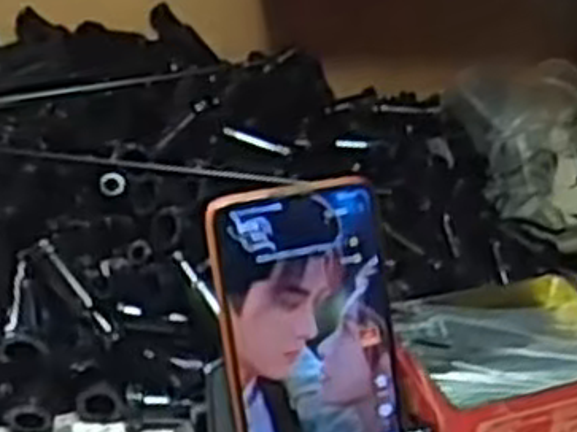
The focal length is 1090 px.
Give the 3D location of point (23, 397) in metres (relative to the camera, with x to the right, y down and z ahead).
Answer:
(-0.136, 0.096, 0.598)

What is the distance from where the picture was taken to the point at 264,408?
0.495 meters

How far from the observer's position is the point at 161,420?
606 mm

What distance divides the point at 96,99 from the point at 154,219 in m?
0.105

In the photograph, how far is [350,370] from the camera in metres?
0.506

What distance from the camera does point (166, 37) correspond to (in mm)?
788

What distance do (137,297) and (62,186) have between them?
99 mm

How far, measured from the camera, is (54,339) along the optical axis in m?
0.615

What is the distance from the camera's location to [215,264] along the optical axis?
0.485 meters

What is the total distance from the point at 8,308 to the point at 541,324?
304 millimetres

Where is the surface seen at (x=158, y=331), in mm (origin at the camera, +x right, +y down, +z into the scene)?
(-70, 64, 618)

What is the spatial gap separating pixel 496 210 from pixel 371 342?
0.319 metres

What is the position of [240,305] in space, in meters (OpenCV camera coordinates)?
(-0.020, 0.040, 0.487)

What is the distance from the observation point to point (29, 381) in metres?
0.602

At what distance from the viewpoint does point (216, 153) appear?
2.399ft

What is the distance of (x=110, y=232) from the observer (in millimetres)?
637
